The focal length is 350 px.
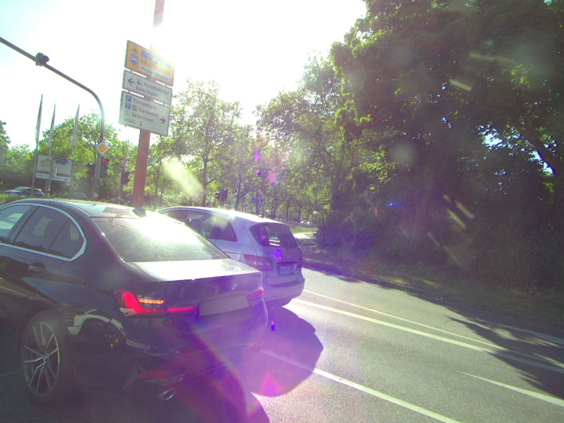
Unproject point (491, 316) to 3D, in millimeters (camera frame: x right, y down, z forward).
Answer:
(5151, 2480, 8832)

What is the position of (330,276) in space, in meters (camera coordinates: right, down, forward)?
(1.62, 2.12, 11.92)

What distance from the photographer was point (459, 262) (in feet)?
41.0

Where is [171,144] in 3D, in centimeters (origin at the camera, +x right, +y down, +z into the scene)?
(-1171, -675, 3616)

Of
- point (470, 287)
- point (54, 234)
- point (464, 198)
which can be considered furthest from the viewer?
point (464, 198)

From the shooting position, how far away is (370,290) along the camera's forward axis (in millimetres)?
10074

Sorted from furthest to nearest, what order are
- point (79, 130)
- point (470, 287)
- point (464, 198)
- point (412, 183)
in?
point (79, 130)
point (464, 198)
point (412, 183)
point (470, 287)

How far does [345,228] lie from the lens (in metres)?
17.1

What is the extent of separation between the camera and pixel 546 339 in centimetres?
713

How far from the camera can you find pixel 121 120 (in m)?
12.2

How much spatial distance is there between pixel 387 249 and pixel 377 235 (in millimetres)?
1245

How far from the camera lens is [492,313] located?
9243mm

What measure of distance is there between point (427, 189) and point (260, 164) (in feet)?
65.5

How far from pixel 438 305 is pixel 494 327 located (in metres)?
1.85

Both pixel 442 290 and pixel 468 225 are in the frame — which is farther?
pixel 468 225

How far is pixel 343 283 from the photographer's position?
34.9 feet

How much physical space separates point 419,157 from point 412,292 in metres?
4.37

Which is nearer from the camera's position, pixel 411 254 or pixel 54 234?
pixel 54 234

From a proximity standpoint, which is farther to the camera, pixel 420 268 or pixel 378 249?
pixel 378 249

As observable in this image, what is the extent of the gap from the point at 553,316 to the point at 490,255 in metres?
3.39

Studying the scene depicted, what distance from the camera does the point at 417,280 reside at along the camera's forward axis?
11997 mm

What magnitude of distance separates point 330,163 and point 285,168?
437cm

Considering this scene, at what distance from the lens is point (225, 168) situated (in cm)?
3267
